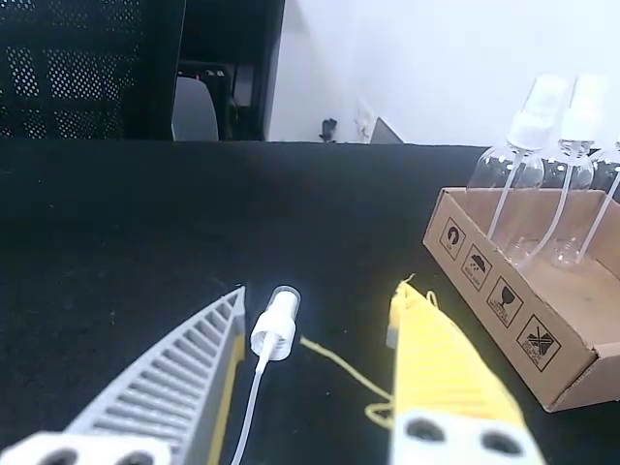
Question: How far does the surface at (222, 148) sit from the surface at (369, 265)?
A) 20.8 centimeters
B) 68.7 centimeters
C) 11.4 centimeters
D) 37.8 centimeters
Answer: A

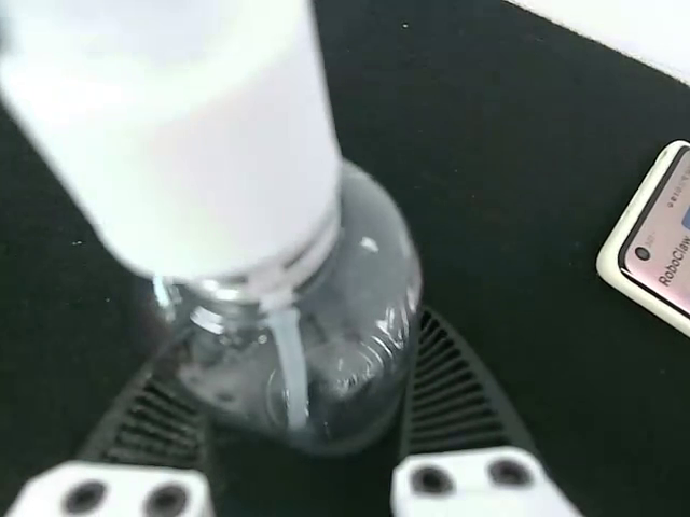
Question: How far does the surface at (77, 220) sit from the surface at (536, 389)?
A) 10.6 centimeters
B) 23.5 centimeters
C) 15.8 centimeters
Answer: C

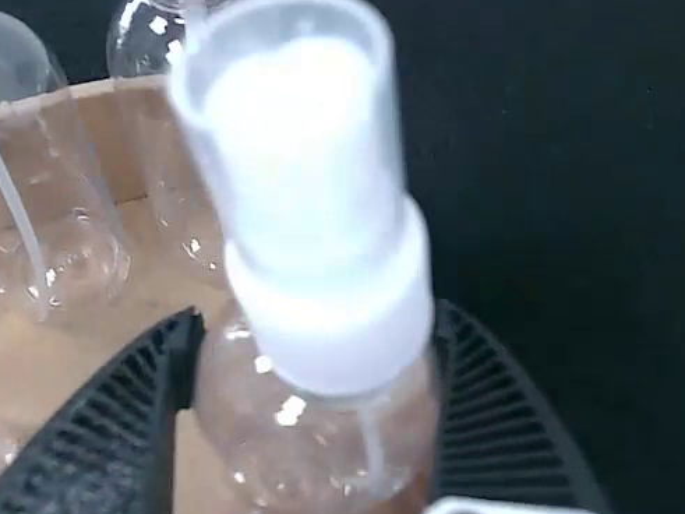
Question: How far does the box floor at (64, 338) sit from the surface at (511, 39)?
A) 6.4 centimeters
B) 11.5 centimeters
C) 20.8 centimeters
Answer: C

